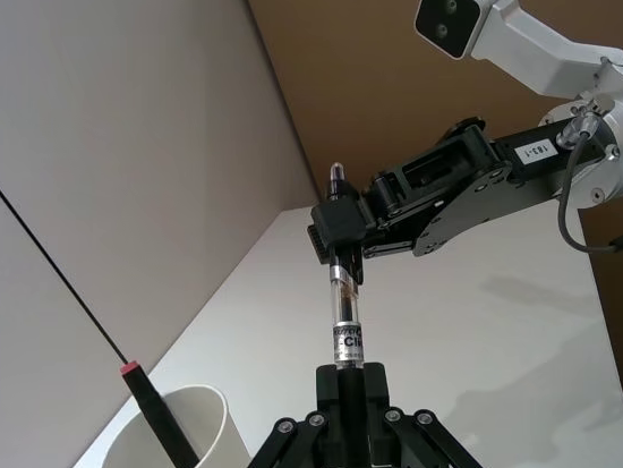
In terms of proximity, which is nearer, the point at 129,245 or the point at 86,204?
the point at 86,204

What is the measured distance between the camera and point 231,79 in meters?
0.753

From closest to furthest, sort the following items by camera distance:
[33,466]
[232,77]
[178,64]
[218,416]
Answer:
[218,416], [33,466], [178,64], [232,77]

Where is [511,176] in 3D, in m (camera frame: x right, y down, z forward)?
(0.091, -0.026, 0.198)

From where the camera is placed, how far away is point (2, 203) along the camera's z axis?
448 millimetres

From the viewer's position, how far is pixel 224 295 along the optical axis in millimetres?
681

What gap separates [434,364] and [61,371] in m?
0.387

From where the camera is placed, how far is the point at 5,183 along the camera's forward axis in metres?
0.451

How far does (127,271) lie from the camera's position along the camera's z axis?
566 mm

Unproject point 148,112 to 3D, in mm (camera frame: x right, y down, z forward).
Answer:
(-218, -163, 605)

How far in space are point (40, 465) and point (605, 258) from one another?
90.5 cm

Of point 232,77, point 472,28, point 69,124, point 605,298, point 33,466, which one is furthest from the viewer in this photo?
point 605,298

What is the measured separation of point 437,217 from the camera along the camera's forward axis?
8.03 inches

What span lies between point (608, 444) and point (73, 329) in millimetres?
512

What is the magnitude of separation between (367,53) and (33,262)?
22.95 inches

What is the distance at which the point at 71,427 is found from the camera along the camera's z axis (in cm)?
48.5

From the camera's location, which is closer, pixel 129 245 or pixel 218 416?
pixel 218 416

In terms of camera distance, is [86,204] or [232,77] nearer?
[86,204]

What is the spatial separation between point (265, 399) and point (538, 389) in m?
0.259

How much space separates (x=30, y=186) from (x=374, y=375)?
45.1 centimetres

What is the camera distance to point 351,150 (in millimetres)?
875

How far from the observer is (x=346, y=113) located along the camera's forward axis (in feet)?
2.739

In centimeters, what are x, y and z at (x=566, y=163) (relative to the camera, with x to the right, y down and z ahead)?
(11.9, -3.3, 20.1)
